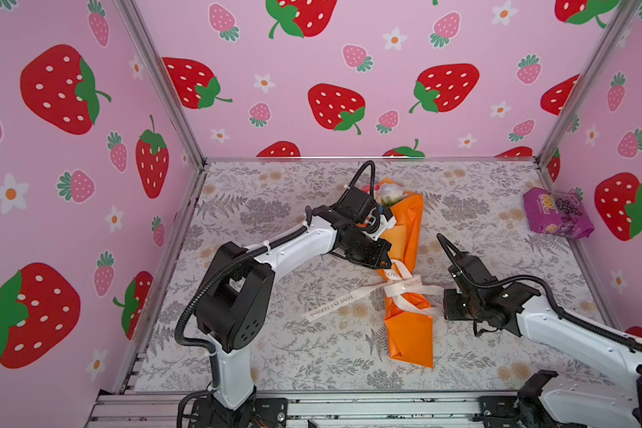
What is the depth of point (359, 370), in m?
0.818
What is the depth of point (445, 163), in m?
1.238
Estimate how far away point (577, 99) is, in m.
1.063
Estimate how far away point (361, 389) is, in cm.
79.6
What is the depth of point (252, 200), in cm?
113.2
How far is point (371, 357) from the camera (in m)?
0.839
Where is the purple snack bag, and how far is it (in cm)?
(556, 213), 102.1 cm
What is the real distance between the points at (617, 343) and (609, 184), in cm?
62.3
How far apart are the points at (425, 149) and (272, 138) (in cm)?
52.7
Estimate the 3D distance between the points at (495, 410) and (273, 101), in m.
0.982
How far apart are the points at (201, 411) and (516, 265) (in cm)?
84.0
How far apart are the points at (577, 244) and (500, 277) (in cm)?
30.2
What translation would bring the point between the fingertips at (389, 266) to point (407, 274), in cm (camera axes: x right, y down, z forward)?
4.3, 2.0, -0.2
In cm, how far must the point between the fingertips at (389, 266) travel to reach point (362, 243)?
13.9
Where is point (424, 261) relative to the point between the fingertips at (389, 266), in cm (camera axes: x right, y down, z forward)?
10.8, 1.0, 11.1
